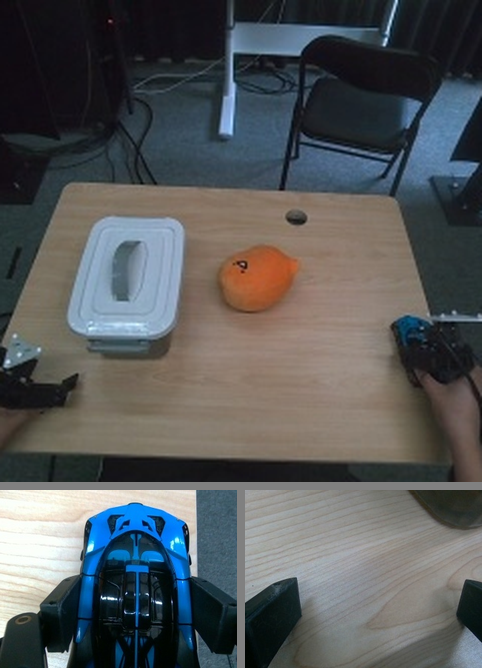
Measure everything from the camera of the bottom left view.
Range to the grey carpet near (233, 534) in cm? Answer: 83.8
What margin of depth does pixel (207, 562) have over pixel (179, 642) in cm? Answer: 71.8
If I'm looking through this camera, how far away is pixel (8, 592) in cm? Answer: 11.4
What's the z-distance of pixel (97, 542) from the camera in cm? Answer: 8.8
I'm wondering how far pixel (8, 592) is from the grey carpet near (233, 534). [cm] Answer: 102.0
What's the distance between pixel (175, 589) and pixel (183, 646) in cm? Answer: 2.7
